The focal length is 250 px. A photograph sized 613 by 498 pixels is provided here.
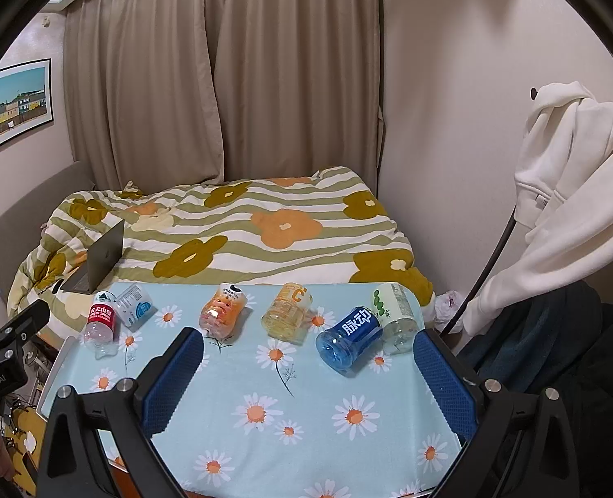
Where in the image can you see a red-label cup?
(100,322)

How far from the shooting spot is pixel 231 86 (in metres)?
1.183

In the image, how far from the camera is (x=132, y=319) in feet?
1.233

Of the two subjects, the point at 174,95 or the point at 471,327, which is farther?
the point at 174,95

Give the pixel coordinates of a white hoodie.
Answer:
(567,185)

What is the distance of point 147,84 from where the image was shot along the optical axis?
1.088 m

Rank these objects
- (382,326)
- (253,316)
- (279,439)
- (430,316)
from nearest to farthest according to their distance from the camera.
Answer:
(279,439), (382,326), (253,316), (430,316)

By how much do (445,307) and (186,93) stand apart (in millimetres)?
1673

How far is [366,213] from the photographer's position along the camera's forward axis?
1.061 metres

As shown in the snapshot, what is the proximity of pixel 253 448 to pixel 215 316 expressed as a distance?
20.4cm

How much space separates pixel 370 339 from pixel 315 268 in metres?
0.357

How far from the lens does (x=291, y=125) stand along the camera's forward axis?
4.649 feet

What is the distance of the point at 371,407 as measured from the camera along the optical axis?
0.941ft

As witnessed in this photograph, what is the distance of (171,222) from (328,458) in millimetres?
1156

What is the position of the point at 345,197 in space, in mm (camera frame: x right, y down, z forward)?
(188, -250, 1204)

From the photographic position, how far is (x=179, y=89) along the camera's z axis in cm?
111.8

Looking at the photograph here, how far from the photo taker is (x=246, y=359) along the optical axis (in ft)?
1.168

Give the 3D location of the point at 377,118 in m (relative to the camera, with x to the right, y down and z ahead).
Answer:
(0.414, -0.777, 1.302)

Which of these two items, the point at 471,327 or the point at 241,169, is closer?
the point at 471,327
